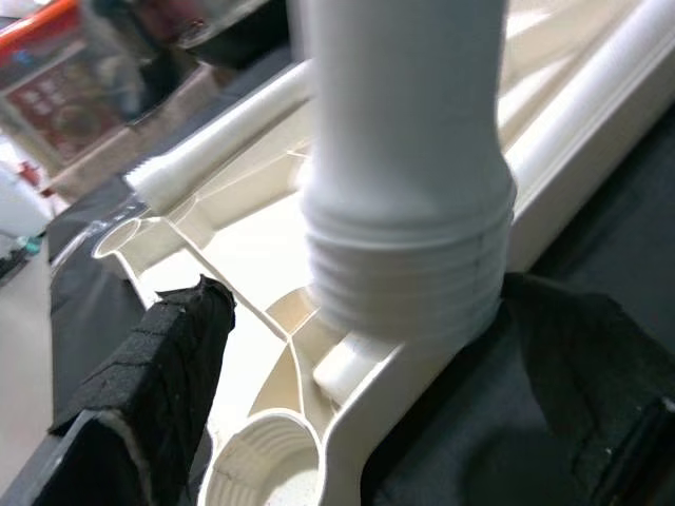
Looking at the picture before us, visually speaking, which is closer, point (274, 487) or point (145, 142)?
point (274, 487)

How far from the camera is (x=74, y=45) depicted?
970mm

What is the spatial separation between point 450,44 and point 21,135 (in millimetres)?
1214

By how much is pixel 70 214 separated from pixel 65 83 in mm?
463

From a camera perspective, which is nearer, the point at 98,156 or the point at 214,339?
the point at 214,339

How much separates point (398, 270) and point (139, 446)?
0.050m

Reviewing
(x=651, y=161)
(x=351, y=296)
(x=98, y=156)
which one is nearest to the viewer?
(x=351, y=296)

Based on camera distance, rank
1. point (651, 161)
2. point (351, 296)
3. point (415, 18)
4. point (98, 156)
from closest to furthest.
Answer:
point (415, 18)
point (351, 296)
point (651, 161)
point (98, 156)

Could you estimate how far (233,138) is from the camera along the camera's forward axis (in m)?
0.410

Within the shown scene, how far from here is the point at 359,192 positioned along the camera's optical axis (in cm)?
7.6

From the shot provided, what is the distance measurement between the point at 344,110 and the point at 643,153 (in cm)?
20.6

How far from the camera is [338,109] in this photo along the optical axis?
0.240 feet

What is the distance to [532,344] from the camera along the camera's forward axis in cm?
8.7

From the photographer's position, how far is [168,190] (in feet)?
1.292

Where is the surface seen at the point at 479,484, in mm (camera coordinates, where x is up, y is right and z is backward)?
(-80, 47, -147)

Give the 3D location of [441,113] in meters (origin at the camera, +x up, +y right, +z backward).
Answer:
(0.022, 0.016, -0.070)

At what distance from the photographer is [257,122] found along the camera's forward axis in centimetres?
41.6

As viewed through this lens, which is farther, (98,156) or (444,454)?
(98,156)

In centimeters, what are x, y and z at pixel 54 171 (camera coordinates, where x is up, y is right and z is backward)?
(19.2, -69.3, -103.2)

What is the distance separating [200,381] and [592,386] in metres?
0.068

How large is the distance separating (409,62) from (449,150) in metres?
0.016

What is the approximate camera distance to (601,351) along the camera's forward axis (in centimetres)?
6.8

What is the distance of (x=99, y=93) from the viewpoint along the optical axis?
1.017 metres
